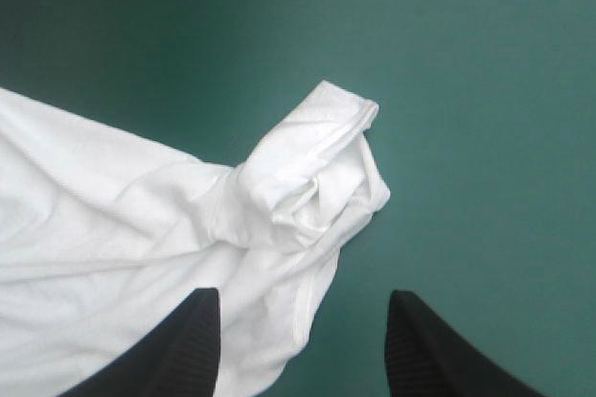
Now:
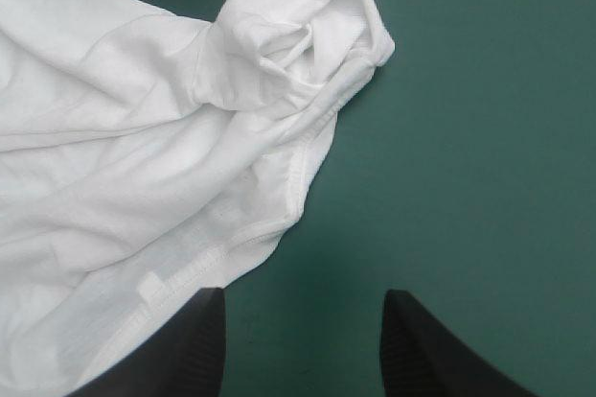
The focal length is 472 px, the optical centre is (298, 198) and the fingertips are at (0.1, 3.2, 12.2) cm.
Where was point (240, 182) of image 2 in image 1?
[252, 310]
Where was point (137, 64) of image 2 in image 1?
[163, 204]
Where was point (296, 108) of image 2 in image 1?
[303, 247]
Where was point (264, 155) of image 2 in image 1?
[274, 288]
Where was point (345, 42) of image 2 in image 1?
[347, 191]
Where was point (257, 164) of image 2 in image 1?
[267, 296]
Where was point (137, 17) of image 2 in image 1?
[166, 164]
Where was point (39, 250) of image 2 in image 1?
[67, 371]
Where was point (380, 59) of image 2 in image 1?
[378, 207]
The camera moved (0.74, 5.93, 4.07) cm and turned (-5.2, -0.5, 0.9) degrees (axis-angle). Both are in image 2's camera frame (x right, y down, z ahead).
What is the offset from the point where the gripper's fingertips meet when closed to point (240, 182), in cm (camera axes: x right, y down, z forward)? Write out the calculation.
Match in image 1: (252, 310)
Lens distortion: small
With the camera's turn undone = (252, 310) rotated by (5.2, 0.5, -0.9) degrees = (258, 266)
Parallax in y = 266 - 182 = 84 px
Pixels from centre = 266 - 198 = 68 px
Depth = (focal length * move down - pixels from centre * move ahead) / parallax = (472 * 5.93 - 68 * 4.07) / 84 = (2798.96 - 276.76) / 84 = 2522.2 / 84 = 30.0 cm
Right of the camera = (x - centre x) * depth / focal length = (240 - 298) * 30.0 / 472 = -3.7 cm
Down from the camera = (y - centre y) * depth / focal length = (182 - 198) * 30.0 / 472 = -1.0 cm
From the fingertips = (right, down, depth) - fingertips = (-3.7, -1.0, 30.0) - (0.1, 3.2, 12.2) = (-3.8, -4.2, 17.8) cm
If I closed now, would that point be between the fingertips? no
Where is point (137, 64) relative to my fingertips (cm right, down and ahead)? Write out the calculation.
Match in image 1: (163, 204)
Lens distortion: small
With the camera's turn undone = (163, 204) rotated by (5.2, 0.5, -0.9) degrees = (167, 163)
Parallax in y = 163 - 64 = 99 px
Pixels from centre = 163 - 198 = -35 px
Depth = (focal length * move down - pixels from centre * move ahead) / parallax = (472 * 5.93 - (-35) * 4.07) / 99 = (2798.96 - (-142.45)) / 99 = 2941.41 / 99 = 29.7 cm
Right of the camera ~ -10.0 cm
Down from the camera ~ -8.3 cm
From the fingertips = (right, down, depth) - fingertips = (-10.0, -8.3, 29.7) - (0.1, 3.2, 12.2) = (-10.1, -11.5, 17.5) cm
If I closed now, would that point be between the fingertips? no
